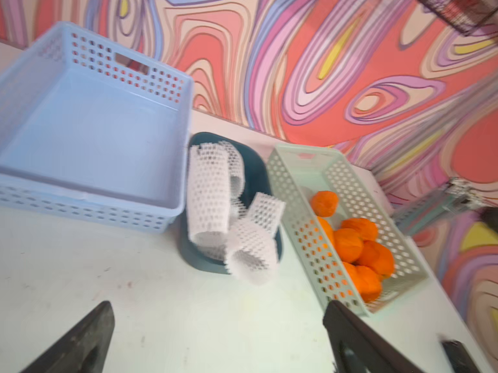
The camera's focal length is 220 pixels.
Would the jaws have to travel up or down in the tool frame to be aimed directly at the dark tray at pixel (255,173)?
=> down
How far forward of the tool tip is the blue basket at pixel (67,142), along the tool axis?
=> 28.8 cm
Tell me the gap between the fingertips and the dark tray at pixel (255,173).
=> 39.6 cm
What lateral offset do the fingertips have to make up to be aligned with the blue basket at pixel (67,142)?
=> 24.7 cm left
